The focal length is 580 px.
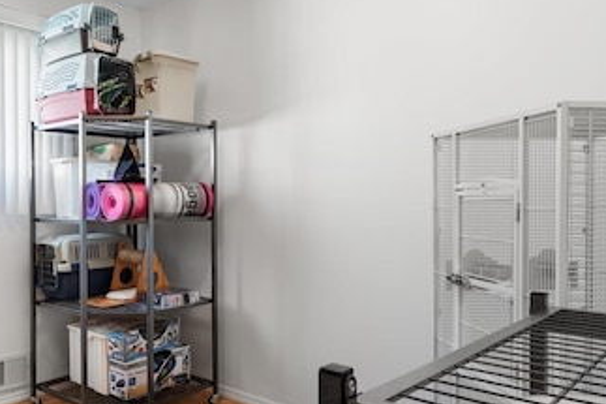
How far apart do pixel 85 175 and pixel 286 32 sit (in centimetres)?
124

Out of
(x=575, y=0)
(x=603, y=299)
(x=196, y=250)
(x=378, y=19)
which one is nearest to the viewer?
(x=603, y=299)

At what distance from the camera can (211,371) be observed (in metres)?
3.27

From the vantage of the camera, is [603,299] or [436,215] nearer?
[603,299]

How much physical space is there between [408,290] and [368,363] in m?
0.39

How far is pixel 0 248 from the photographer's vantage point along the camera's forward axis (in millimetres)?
2775

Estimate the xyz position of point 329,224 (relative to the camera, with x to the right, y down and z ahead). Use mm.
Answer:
(105, 108, 2818)

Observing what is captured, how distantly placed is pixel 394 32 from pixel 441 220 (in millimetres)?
861

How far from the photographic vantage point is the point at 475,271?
205 centimetres

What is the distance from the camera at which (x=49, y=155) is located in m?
2.99

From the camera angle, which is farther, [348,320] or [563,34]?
[348,320]

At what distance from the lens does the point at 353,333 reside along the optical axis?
2733 millimetres

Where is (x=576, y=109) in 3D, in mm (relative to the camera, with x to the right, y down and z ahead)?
(668, -231, 1633)

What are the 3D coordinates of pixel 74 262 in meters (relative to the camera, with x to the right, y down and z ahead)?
(-1.18, 0.31, 2.80)

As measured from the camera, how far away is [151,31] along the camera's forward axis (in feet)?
11.6

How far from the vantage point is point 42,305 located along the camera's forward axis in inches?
114

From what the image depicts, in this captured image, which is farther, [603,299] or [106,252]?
[106,252]

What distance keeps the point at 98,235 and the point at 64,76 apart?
0.84 m

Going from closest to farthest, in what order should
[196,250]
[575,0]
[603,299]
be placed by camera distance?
1. [603,299]
2. [575,0]
3. [196,250]

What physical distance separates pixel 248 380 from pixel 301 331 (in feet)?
1.55

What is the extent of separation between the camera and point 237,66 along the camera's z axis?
3.14 metres

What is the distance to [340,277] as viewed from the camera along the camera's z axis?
110 inches

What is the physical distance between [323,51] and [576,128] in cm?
144
